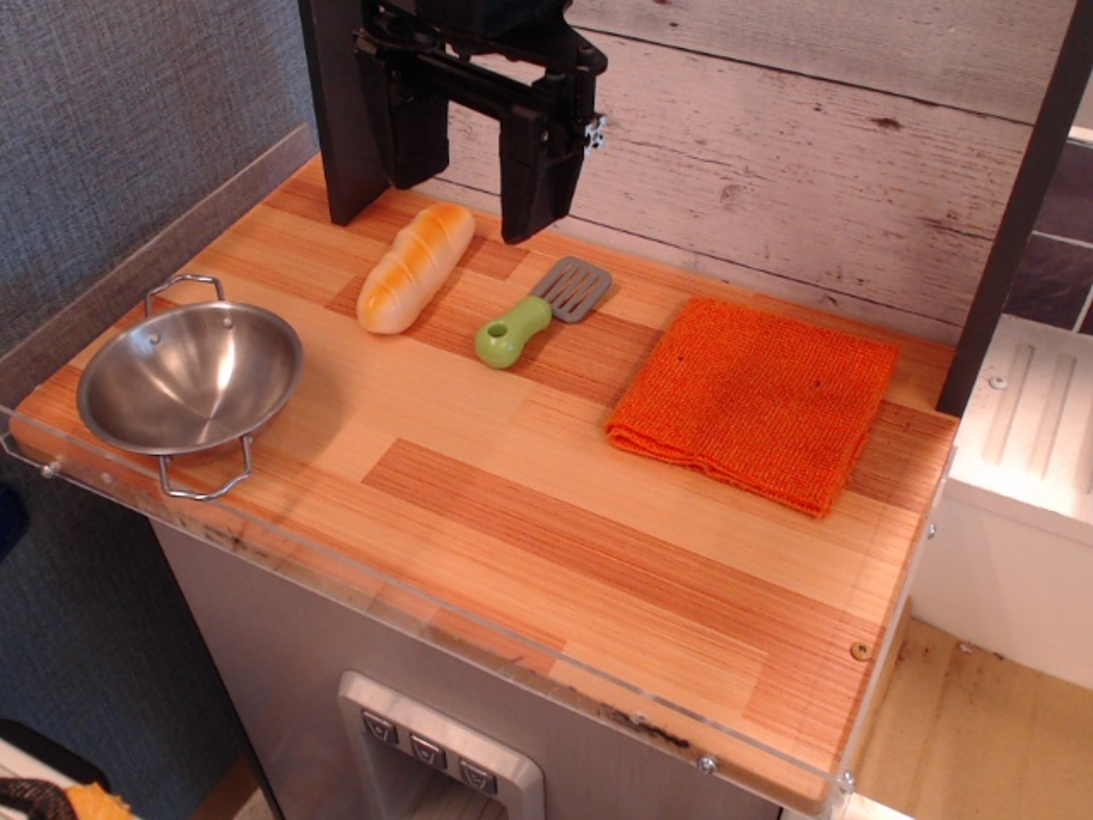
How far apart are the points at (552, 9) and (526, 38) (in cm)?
2.4
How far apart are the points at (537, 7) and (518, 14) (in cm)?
0.9
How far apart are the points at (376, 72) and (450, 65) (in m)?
0.025
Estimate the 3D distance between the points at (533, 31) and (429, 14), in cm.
3.3
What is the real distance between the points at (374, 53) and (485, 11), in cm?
5.1
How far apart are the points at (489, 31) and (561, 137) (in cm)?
3.8
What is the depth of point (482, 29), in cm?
30.8
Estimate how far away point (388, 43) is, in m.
0.341
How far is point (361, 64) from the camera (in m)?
0.345
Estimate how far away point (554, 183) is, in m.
0.343
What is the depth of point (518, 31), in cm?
31.3
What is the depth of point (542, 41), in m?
0.307
